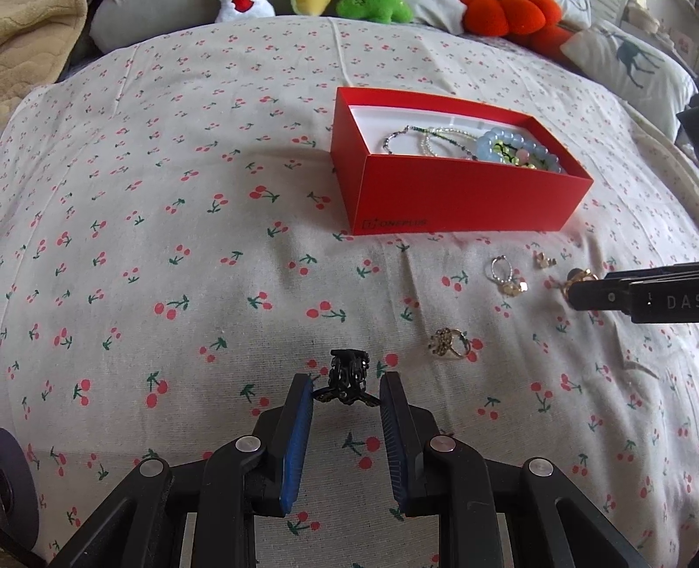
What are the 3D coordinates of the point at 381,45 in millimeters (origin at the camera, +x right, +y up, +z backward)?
(45, 353, -355)

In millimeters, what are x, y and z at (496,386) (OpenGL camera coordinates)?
(73, -46, -144)

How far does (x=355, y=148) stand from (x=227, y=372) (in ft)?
0.44

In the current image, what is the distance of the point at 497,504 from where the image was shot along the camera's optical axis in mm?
61

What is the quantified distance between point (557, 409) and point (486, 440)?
0.05 m

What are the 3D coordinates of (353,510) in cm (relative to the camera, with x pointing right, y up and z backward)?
(0.2, -8.5, -10.7)

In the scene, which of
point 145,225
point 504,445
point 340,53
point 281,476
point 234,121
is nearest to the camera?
point 281,476

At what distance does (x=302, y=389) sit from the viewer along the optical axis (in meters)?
0.10

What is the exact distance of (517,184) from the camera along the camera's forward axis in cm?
17.5

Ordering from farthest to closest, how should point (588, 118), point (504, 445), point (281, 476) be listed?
point (588, 118)
point (504, 445)
point (281, 476)

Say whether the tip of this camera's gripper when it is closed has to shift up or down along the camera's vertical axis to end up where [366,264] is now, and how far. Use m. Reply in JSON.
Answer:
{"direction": "up", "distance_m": 0.051}

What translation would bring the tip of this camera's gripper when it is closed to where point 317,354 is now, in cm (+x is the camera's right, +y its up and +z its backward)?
(-1.4, 0.7, -1.6)

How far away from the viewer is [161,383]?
0.13 metres

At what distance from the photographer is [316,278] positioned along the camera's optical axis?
6.63 inches

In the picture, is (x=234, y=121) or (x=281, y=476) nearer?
(x=281, y=476)

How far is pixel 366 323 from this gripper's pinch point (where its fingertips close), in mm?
36

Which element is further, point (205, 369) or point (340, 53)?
point (340, 53)

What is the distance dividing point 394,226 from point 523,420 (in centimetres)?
13.2

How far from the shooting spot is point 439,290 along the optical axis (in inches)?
6.88

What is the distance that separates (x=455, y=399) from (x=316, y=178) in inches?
6.54

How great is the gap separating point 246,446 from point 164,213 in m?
0.17

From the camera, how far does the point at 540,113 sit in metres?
0.36

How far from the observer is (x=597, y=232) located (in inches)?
8.70

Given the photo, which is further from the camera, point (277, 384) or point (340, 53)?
point (340, 53)

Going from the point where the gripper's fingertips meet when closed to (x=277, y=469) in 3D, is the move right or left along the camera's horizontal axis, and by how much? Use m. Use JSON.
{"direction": "left", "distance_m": 0.018}

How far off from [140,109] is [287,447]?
15.39 inches

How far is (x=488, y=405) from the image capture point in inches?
5.42
